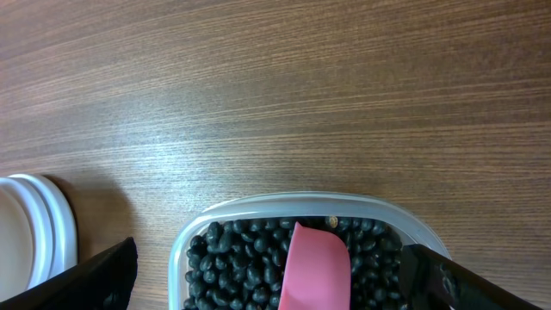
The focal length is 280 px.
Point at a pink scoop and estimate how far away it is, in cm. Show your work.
Position in the image: (316, 278)
Edge pixels: (285, 265), (351, 276)
Apparent span = √((351 − 285)² + (276 − 265)²) = 67 px
Actual span ≈ 3.6 cm
Distance from the camera = focal length × actual span / apparent span = 280 × 3.6 / 67 = 15.0 cm
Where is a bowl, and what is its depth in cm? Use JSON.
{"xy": [299, 203], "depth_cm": 15.5}
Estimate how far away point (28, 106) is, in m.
0.348
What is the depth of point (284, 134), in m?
0.237
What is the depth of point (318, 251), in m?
0.149
